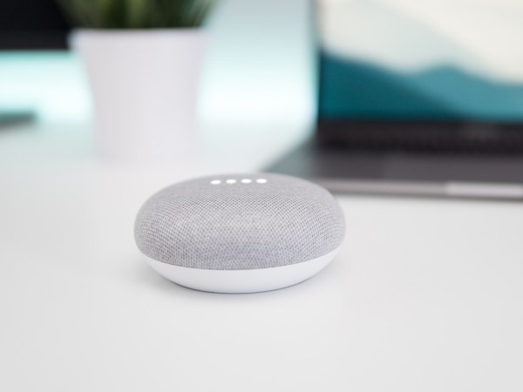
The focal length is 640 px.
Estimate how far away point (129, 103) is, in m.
0.715
